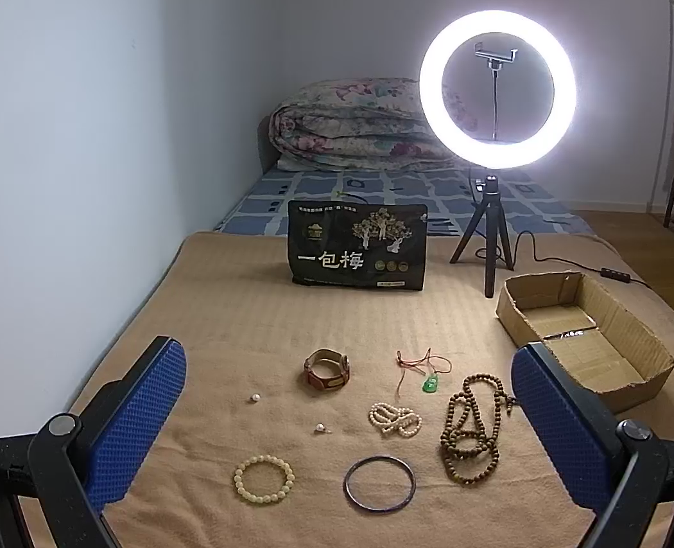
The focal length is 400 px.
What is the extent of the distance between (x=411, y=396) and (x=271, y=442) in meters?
0.174

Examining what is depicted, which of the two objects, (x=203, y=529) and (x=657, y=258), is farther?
(x=657, y=258)

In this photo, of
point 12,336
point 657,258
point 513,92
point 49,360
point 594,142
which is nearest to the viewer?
point 12,336

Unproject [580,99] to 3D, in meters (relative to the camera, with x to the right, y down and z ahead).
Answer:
(1.258, -0.859, 1.605)

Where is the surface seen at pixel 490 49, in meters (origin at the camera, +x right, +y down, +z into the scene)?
(0.236, -0.336, 0.500)

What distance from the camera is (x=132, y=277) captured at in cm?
61.0

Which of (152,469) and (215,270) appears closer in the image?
(152,469)

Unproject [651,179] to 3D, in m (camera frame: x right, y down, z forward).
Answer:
(1.886, -0.503, 1.762)

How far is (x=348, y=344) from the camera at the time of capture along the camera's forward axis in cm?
55.2

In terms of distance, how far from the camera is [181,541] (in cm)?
28.7

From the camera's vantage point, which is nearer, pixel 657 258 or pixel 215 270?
pixel 215 270

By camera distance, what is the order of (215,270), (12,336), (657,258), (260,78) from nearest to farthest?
(12,336)
(215,270)
(260,78)
(657,258)

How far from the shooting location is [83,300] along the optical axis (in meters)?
0.477

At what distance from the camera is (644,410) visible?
0.373m

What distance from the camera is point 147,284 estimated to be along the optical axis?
66.2 cm

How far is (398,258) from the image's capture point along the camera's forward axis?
65.3 cm

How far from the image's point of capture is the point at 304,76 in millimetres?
1625

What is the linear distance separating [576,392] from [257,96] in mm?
1377

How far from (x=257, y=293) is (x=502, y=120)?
1.651 ft

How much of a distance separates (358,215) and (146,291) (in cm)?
40.1

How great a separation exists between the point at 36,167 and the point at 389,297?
0.559m

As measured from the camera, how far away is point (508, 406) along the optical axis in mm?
427

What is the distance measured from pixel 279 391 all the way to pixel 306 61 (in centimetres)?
156.6
